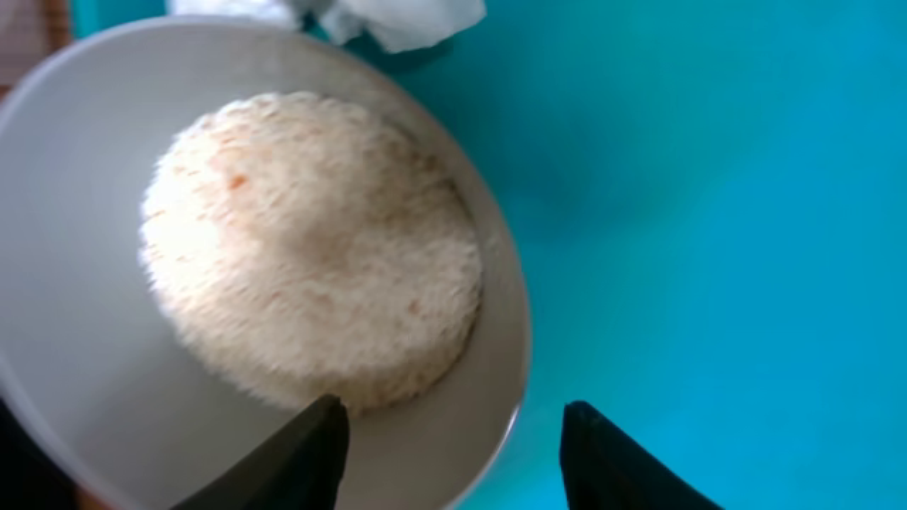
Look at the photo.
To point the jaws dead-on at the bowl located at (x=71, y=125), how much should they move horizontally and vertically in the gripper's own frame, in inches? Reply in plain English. 3.3 in to the left and 2.1 in up, then it's aligned.
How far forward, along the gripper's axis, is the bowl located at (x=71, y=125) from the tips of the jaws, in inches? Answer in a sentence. It's 1.3 in.
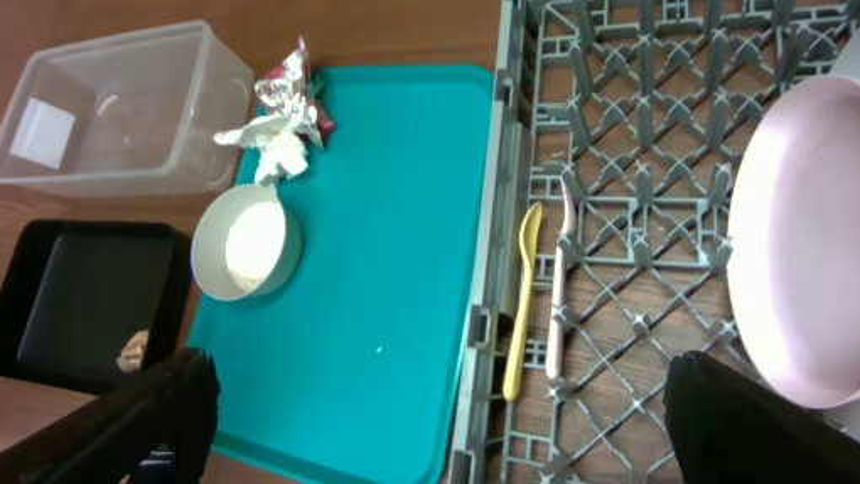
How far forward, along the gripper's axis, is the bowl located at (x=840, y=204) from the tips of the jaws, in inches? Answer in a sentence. It's 8.3 in.
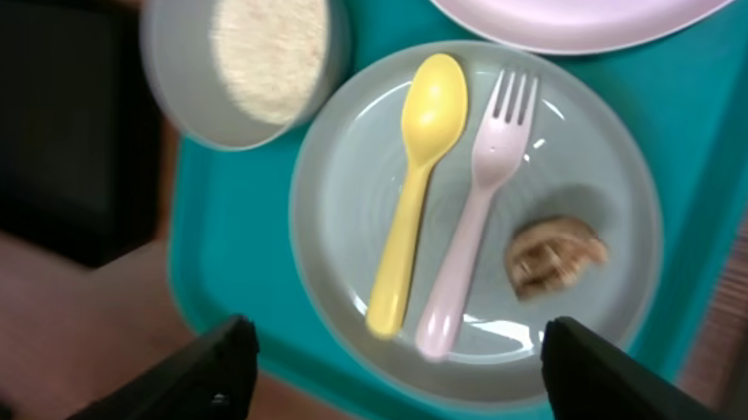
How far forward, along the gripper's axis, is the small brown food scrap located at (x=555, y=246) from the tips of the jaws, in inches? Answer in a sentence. It's 4.1 in.
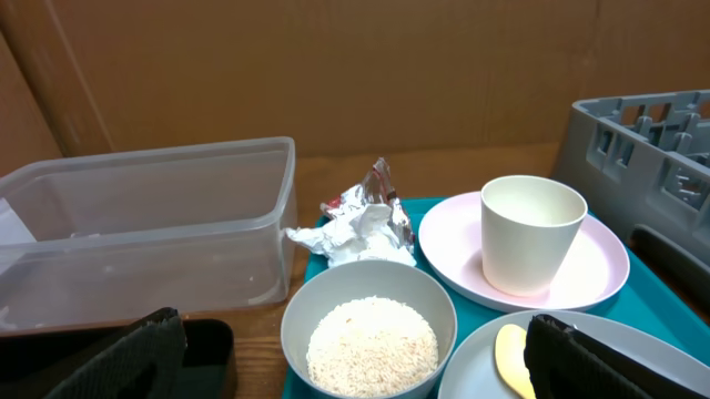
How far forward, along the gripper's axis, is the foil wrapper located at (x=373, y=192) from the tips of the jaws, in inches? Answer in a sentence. It's 12.1 in.
